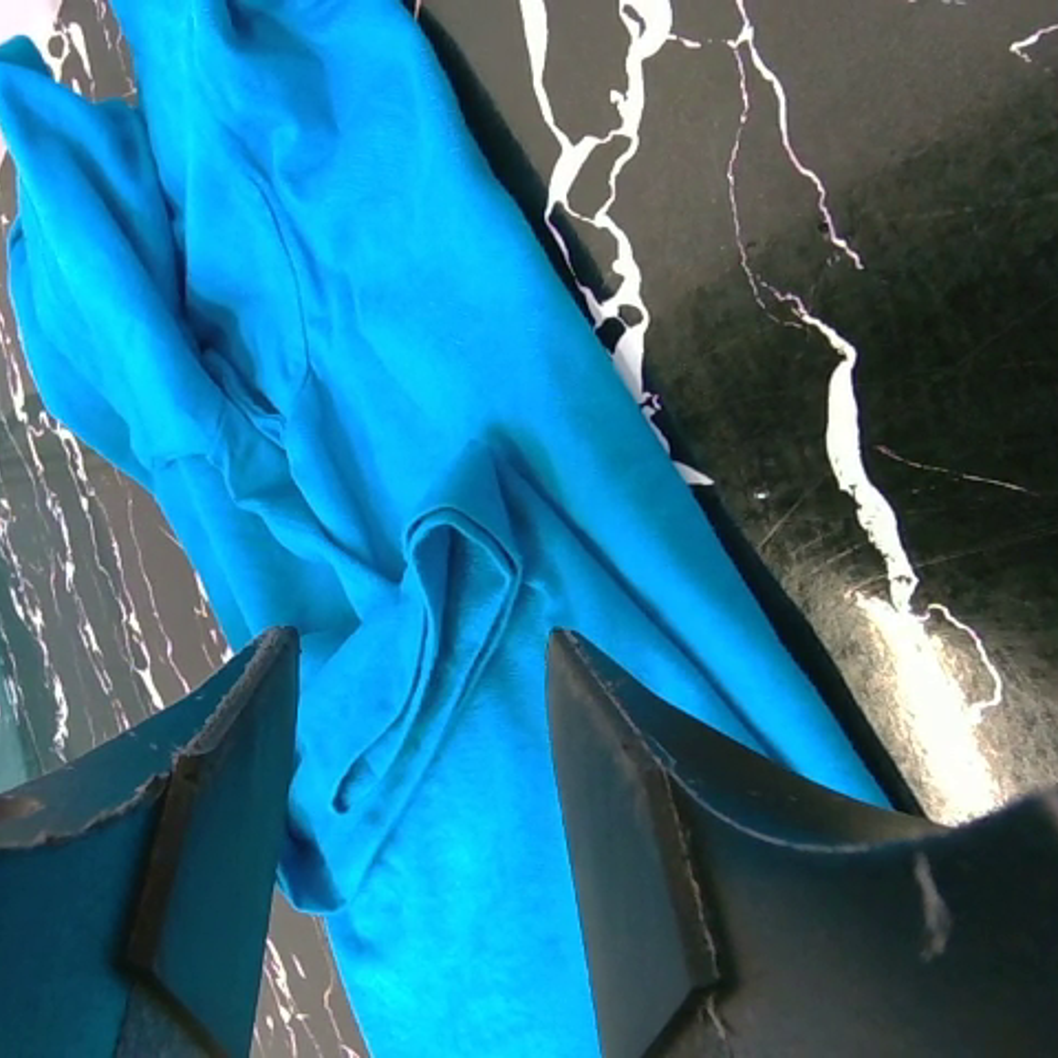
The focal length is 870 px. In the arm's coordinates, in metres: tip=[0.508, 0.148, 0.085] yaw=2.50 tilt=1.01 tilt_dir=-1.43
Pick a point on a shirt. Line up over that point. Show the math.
Shirt: pixel (375, 397)
Spot straight below the gripper: (623, 587)
Error right in the picture: about -0.084 m
Error up in the picture: about 0.037 m
Picture right, in the arm's axes = (cos(yaw), sin(yaw)) = (cos(2.50), sin(2.50)) = (-0.801, 0.598)
Picture up, in the arm's axes = (-sin(yaw), cos(yaw)) = (-0.598, -0.801)
Move = error right * picture right + error up * picture up = -0.084 * (-0.801, 0.598) + 0.037 * (-0.598, -0.801) = (0.045, -0.080) m
Goal = tip + move = (0.508, 0.148) + (0.045, -0.080) = (0.553, 0.068) m
Length of the move = sqrt(0.045^2 + (-0.080)^2) = 0.092 m
Lined up before the move (within 0.02 m)? 0.092 >= 0.02, so no
